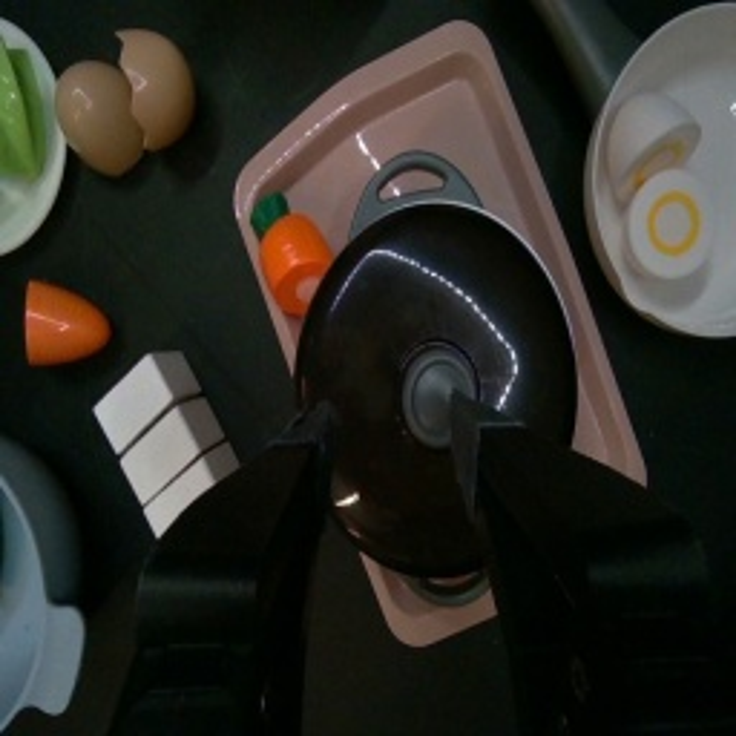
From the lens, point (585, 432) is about 26 centimeters away.
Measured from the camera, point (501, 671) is 27 centimeters away.
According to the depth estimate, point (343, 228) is 27 centimeters from the camera.
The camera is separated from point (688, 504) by 26 centimeters.
